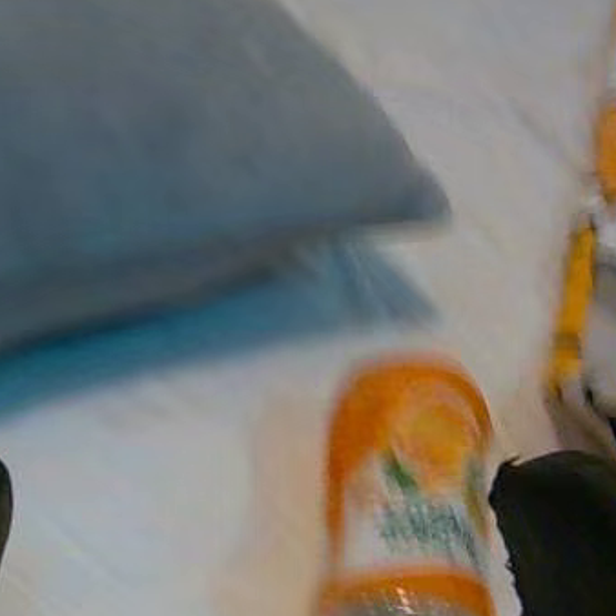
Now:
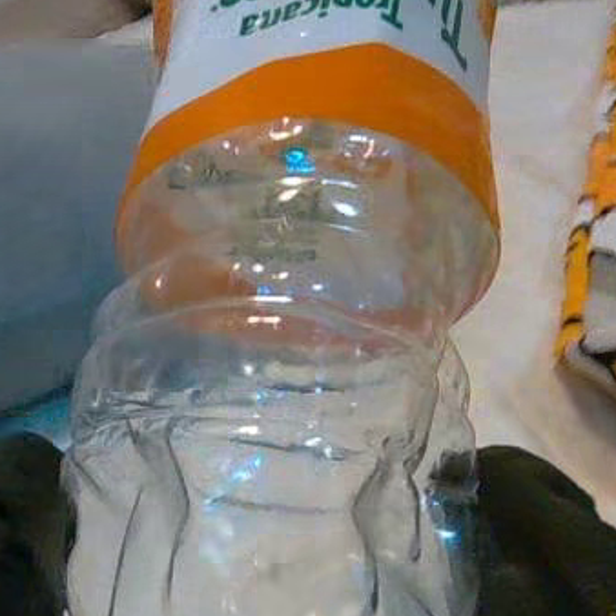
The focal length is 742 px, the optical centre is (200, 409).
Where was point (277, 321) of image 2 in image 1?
moved
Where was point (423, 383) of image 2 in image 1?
moved
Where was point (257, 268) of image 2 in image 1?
moved
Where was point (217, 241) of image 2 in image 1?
moved
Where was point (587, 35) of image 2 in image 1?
out of view
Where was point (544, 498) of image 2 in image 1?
on the gripper
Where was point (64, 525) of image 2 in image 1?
on the gripper
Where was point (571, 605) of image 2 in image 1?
on the gripper
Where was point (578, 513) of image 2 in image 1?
on the gripper
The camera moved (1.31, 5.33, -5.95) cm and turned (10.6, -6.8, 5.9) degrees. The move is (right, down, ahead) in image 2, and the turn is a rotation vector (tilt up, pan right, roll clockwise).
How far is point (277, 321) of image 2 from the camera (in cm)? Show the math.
In image 1: it moved, so can't triangulate
Depth ≈ 8.2 cm
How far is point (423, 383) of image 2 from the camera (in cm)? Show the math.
In image 1: it moved, so can't triangulate
Depth ≈ 8.3 cm
